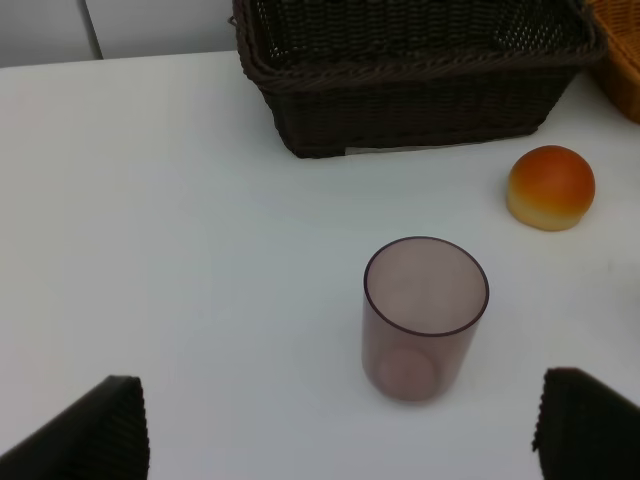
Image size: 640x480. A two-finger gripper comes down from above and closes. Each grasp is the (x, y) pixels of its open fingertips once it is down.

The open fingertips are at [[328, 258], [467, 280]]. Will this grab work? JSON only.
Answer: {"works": false, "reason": "slips"}

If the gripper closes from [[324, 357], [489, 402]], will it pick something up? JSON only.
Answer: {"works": false, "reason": "slips"}

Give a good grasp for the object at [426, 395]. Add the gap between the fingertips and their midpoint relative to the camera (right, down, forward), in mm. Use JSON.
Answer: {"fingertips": [[345, 290], [498, 328]], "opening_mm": 90, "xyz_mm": [59, 42, 357]}

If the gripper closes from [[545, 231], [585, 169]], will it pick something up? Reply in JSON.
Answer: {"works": true}

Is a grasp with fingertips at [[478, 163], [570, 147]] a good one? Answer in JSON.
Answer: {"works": false, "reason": "misses"}

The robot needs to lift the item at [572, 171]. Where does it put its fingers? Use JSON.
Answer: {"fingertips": [[499, 185], [600, 196]]}

